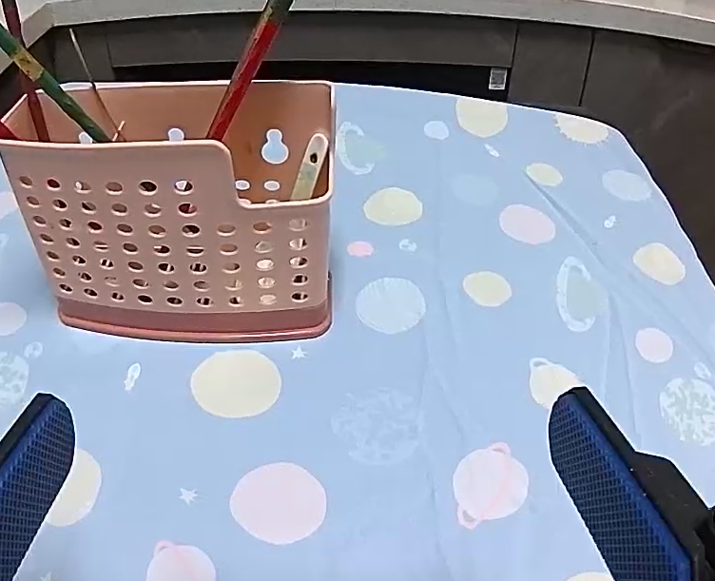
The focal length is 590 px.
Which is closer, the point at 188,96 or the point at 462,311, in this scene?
the point at 188,96

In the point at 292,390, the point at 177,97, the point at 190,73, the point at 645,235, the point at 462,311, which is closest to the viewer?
the point at 177,97

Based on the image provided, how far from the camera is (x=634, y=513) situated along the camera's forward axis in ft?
0.249

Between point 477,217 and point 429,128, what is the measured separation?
0.411ft

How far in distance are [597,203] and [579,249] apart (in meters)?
0.068

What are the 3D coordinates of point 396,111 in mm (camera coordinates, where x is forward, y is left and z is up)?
(535, -37, 166)

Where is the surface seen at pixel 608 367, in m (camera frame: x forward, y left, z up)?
(0.358, -0.163, -0.052)

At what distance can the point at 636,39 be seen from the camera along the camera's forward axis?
2.447 ft

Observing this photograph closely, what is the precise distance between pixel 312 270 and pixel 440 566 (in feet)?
0.582

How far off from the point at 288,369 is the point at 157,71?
2.048ft

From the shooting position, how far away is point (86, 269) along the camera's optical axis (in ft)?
1.075

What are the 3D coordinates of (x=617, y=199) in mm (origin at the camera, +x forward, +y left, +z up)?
(485, -233, 77)

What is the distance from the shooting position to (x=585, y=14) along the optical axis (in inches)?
28.08

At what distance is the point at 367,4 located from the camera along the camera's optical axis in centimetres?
71.3

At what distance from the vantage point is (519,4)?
27.86 inches

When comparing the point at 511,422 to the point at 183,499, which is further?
the point at 511,422

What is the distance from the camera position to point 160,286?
1.091 ft

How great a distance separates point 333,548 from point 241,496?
55 mm

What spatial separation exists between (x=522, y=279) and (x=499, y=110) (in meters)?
0.212

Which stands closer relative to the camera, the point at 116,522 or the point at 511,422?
the point at 116,522

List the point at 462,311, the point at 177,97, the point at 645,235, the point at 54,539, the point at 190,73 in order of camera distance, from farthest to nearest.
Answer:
the point at 190,73 → the point at 645,235 → the point at 462,311 → the point at 177,97 → the point at 54,539

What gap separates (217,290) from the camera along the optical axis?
1.103ft

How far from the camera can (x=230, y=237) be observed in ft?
1.008
